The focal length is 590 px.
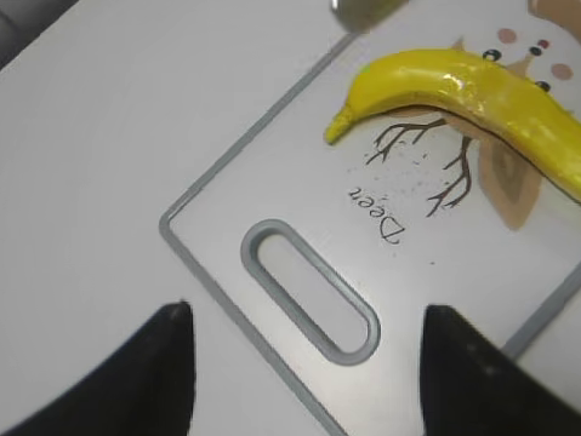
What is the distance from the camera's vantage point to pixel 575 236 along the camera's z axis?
0.345 meters

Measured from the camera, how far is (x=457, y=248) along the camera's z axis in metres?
0.361

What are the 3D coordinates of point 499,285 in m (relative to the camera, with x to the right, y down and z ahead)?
(0.121, 0.039, 0.349)

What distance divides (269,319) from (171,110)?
0.182 m

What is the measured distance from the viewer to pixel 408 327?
356mm

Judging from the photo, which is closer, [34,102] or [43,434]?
[43,434]

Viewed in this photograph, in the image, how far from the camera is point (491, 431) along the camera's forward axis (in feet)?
0.269

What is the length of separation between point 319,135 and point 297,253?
0.084 m

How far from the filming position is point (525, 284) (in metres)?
0.345

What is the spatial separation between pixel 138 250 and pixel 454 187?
22.1 cm

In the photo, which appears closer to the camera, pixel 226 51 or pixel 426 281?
pixel 426 281

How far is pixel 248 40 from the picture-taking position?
0.455 meters

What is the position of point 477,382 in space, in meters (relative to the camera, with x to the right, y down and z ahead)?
(0.027, 0.024, 0.088)

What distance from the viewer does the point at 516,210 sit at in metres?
0.358

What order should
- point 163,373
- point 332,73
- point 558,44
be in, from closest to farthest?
1. point 163,373
2. point 558,44
3. point 332,73

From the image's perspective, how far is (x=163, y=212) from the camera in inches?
16.88

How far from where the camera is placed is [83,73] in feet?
1.610

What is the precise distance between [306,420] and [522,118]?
0.218 metres

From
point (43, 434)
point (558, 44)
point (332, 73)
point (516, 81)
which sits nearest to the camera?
point (43, 434)

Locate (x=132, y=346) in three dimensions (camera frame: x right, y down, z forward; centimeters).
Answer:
(-2.6, 2.1, 9.9)

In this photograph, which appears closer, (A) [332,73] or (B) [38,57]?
(A) [332,73]

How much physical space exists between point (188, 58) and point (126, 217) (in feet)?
0.441

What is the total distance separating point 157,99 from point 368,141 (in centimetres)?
17.4
